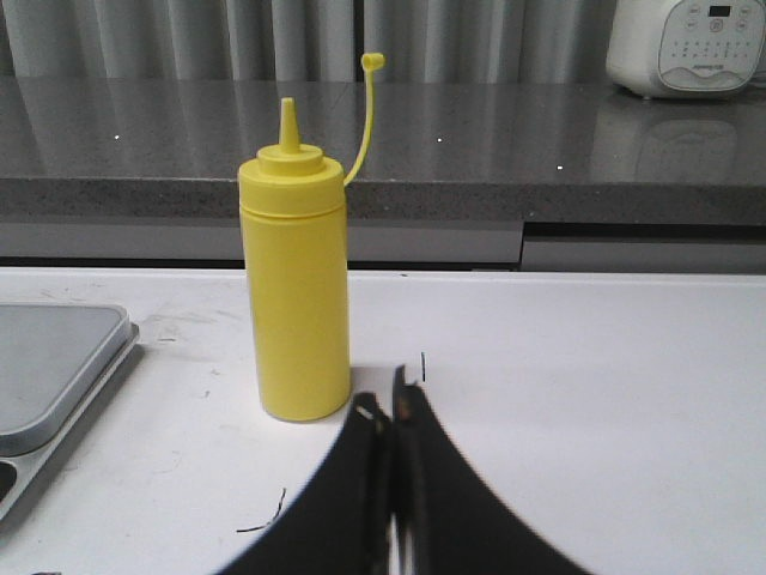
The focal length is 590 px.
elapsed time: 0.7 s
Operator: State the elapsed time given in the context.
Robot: 0.7 s
Operator: How far forward along the approach axis does the bottle at (296, 291) sit relative to the gripper's fingertips?
Robot: 22.5 centimeters more.
Operator: Align with the bottle at (296, 291): left or right?
Robot: Confirmed: left.
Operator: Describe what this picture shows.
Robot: A yellow squeeze bottle stands on a white surface with a grey object at the left, a dark countertop and a white appliance behind, and dark gripper parts at the bottom.
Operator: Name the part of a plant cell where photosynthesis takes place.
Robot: The chloroplast
